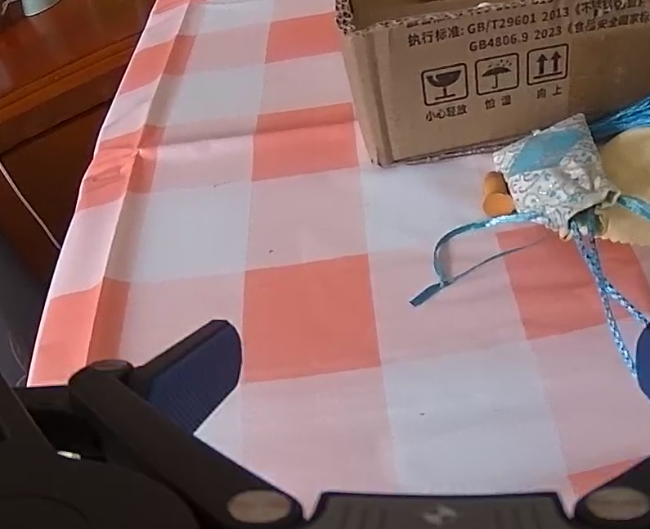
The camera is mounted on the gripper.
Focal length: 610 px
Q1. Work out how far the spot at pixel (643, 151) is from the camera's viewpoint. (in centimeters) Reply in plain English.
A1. About 23.8 cm.

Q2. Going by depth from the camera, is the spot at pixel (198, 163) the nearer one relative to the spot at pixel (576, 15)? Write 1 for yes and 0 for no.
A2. 0

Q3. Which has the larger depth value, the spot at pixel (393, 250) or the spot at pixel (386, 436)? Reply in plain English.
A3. I think the spot at pixel (393, 250).

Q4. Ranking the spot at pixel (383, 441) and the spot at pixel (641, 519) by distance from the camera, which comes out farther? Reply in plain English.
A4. That would be the spot at pixel (383, 441).

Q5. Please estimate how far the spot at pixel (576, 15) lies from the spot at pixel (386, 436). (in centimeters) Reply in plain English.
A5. Best guess: 18.8 cm.

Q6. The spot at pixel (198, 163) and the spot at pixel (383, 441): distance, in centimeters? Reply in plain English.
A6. Around 18.2 cm, point to point.

